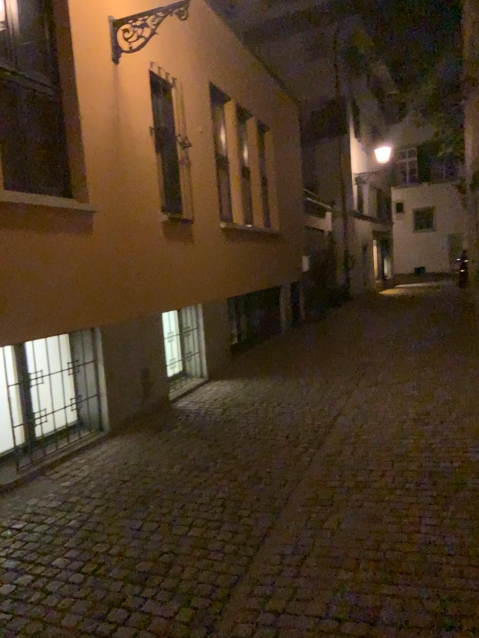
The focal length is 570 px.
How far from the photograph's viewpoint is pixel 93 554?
313 cm

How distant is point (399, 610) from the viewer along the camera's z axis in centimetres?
246

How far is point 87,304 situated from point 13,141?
145 centimetres

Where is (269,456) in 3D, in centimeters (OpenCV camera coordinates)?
(24, 109, 455)

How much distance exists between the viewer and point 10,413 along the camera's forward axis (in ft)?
14.4

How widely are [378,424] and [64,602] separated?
3103 millimetres

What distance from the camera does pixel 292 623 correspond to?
248 centimetres

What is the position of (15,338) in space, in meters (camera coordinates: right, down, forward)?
(-1.67, 0.15, 4.26)

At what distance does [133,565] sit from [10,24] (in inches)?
148

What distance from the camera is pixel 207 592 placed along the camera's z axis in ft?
8.99

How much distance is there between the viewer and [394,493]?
361cm

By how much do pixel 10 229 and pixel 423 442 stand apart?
11.5 feet

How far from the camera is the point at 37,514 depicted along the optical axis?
142 inches

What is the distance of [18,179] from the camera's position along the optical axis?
4183 millimetres

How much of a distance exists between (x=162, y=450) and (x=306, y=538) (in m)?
1.93

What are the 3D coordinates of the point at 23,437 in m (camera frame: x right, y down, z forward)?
(-1.71, 0.94, 4.52)

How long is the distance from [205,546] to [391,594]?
1.06 meters

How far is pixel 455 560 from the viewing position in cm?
279
